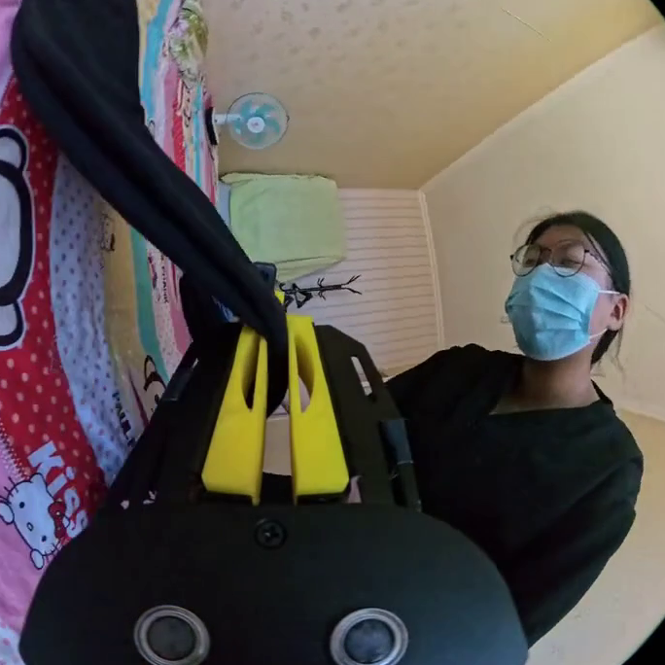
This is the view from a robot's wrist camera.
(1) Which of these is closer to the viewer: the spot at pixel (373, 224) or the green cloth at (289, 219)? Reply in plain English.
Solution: The green cloth at (289, 219) is closer to the camera.
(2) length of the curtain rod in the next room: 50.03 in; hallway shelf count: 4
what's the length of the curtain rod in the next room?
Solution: 50.03 in
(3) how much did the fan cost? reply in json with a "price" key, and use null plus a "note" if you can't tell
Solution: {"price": null, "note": "can't tell the price from the photo"}
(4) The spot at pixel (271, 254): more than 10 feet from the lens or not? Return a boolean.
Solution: False
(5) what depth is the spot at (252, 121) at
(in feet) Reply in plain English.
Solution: Roughly 3.6 feet from the viewpoint.
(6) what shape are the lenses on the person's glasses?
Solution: the lenses are roundish.
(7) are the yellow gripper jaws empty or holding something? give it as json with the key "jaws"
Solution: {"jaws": "holding something"}
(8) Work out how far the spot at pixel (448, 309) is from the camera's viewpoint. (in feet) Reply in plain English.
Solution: Estimated at 8.6 feet.
